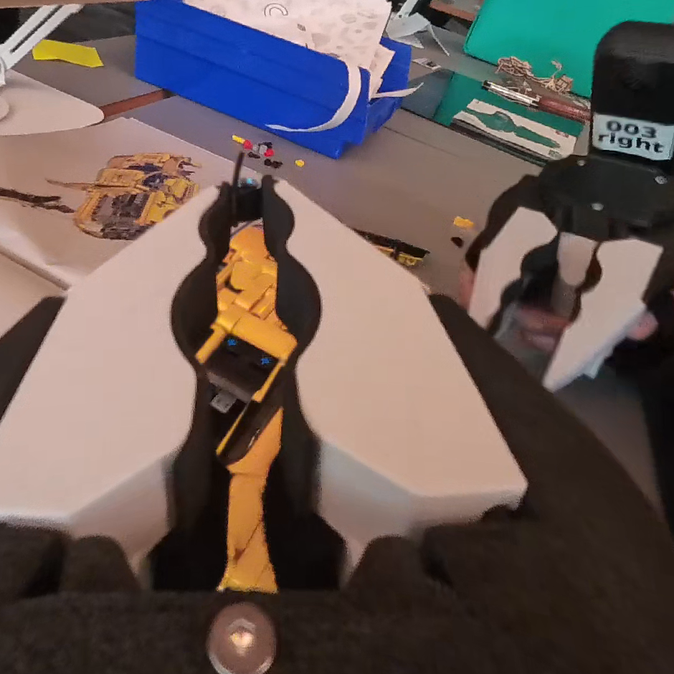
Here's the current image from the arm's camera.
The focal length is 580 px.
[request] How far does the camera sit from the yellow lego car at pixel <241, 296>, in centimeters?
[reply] Around 26.1cm.
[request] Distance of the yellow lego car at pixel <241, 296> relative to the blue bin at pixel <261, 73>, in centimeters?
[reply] My estimate is 39.8cm.
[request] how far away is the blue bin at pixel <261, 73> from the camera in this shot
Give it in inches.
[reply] It's about 22.1in away.
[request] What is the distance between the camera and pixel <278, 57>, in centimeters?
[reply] Looks like 54.5cm.
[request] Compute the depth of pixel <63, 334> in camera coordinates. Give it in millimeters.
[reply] Estimated at 83mm.
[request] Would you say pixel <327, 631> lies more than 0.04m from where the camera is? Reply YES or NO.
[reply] YES
